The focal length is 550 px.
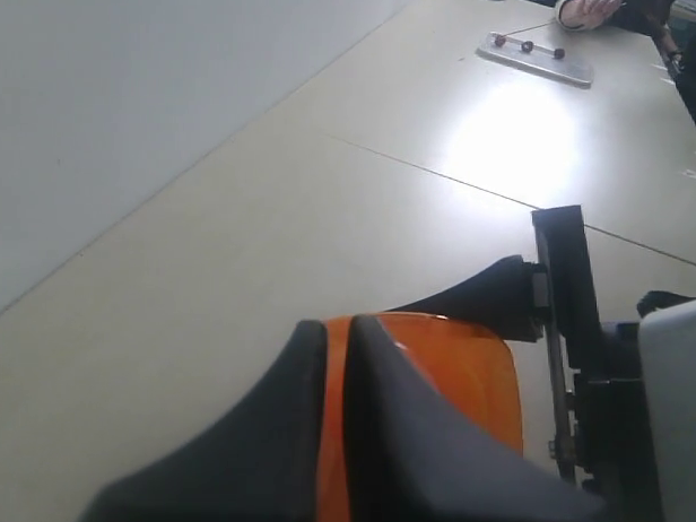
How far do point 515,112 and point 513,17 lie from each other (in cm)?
72.7

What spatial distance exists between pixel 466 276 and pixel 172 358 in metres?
0.293

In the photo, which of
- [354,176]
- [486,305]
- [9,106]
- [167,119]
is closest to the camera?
[486,305]

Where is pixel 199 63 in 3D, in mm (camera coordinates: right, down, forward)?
(-148, -197, 547)

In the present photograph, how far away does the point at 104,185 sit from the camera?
1.577ft

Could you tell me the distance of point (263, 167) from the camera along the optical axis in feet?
2.118

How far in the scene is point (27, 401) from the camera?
357mm

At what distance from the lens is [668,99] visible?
1180 mm

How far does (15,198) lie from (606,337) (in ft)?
1.244

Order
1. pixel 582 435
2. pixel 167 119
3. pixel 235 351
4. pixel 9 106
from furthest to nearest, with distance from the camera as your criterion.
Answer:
pixel 167 119 → pixel 235 351 → pixel 9 106 → pixel 582 435

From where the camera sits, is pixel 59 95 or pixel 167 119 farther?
pixel 167 119

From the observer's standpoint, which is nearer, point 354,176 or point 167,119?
point 167,119

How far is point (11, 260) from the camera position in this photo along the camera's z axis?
41.5 centimetres

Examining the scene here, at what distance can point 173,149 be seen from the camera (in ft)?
1.849

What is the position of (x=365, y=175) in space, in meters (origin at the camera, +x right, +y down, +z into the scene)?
(0.022, -0.105, 0.679)

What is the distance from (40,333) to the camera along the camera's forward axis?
1.312 ft

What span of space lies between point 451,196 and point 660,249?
257mm

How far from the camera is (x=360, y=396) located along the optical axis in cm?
9.0

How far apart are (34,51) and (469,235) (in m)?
0.441

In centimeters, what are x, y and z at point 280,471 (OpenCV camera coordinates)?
(-0.7, 2.3, 6.2)

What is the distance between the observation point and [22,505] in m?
0.312

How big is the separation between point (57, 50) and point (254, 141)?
0.329 m

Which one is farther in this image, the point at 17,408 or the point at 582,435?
the point at 17,408
